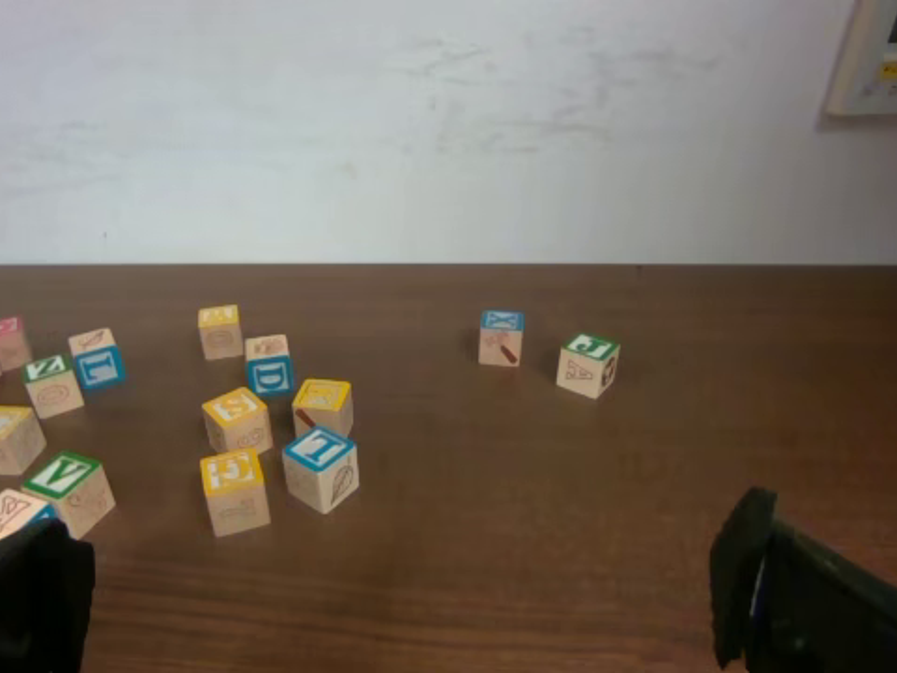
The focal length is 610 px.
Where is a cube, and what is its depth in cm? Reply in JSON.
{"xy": [70, 485], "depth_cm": 31.5}
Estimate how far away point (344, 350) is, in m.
0.483
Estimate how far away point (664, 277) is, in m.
0.576
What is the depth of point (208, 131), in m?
0.580
